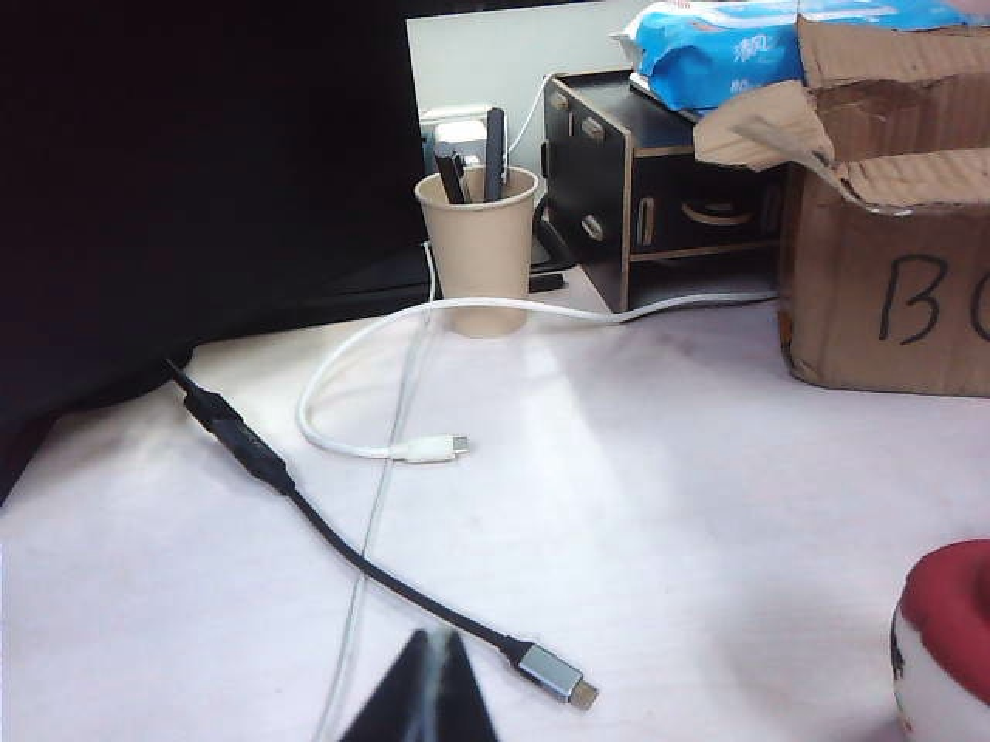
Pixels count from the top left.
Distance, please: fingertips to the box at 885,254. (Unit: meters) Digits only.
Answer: 0.327
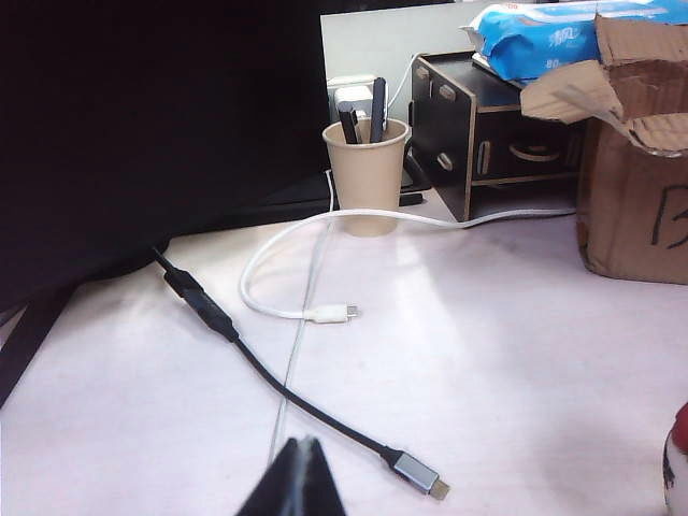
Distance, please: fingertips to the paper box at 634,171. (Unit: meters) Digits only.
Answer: 0.327
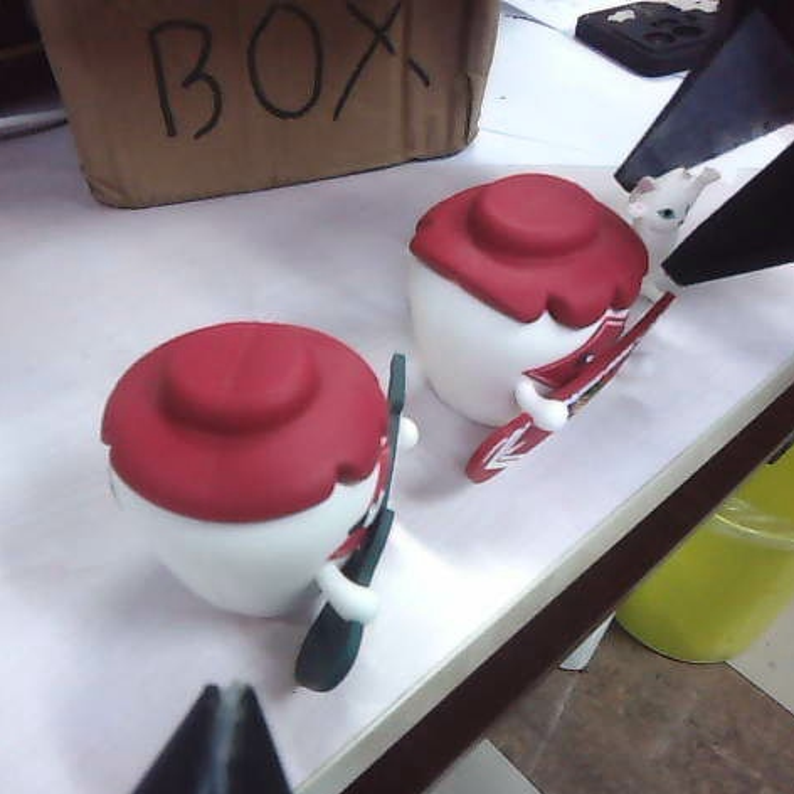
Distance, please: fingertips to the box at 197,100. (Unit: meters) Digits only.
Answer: 0.292
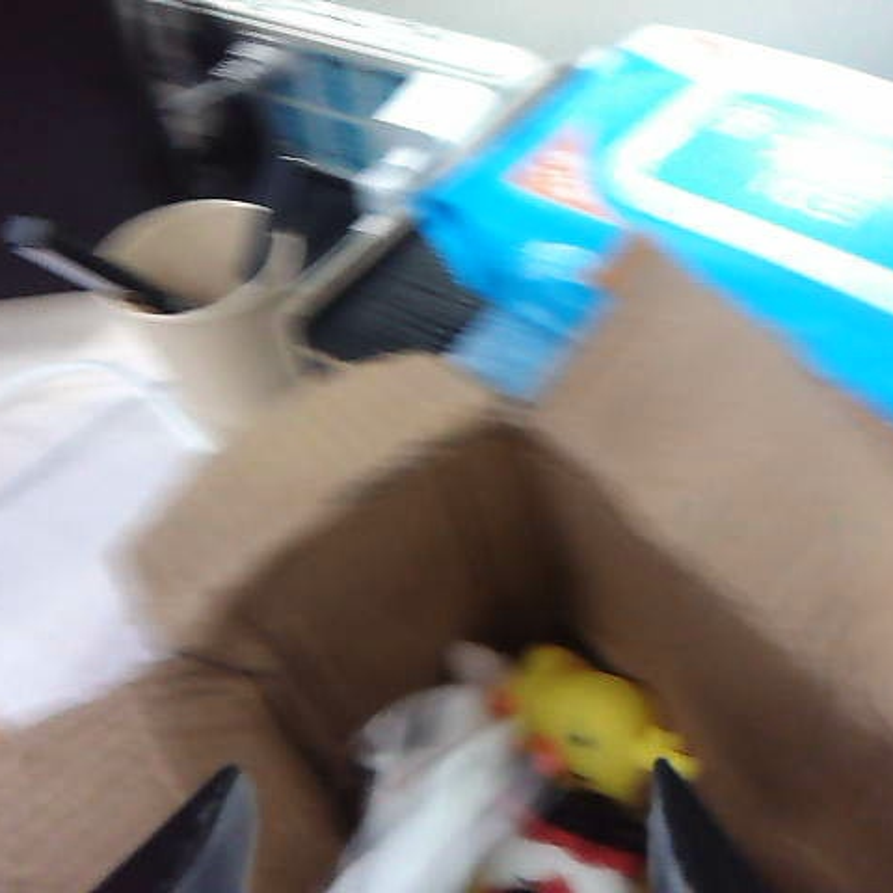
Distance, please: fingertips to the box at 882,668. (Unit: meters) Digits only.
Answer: 0.100
